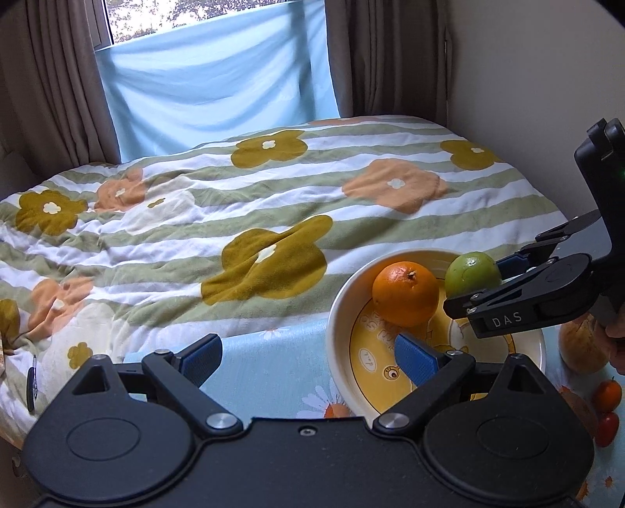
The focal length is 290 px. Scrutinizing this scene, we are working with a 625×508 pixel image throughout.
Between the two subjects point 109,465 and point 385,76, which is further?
point 385,76

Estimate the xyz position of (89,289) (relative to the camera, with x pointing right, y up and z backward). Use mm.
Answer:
(-575, -49, -608)

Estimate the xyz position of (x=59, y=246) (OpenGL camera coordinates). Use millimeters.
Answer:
(-808, 80, -690)

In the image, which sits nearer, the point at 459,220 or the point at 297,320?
the point at 297,320

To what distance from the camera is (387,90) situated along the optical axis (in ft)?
3.805

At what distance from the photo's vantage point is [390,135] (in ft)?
3.137

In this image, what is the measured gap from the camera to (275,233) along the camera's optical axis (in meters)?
0.657

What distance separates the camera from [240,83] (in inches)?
45.15

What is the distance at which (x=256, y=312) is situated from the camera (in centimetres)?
49.8

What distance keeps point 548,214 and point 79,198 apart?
5.188ft

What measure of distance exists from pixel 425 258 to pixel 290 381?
17.7cm

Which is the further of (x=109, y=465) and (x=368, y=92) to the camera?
(x=368, y=92)

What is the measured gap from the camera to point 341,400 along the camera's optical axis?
22.4 cm

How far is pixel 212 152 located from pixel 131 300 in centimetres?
63.6

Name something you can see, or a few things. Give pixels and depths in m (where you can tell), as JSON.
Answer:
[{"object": "green fruit", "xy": [471, 274], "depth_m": 0.212}, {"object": "pale round fruit", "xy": [582, 348]}]

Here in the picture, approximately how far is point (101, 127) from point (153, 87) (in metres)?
0.314

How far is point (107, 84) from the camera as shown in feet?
3.057

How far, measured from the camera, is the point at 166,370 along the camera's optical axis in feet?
0.278
